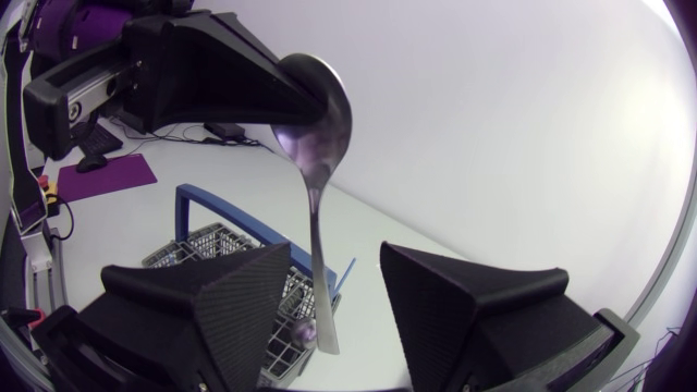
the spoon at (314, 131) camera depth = 11.7 cm
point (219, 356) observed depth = 5.4 cm
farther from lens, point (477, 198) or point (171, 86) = point (477, 198)
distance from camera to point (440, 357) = 5.6 cm
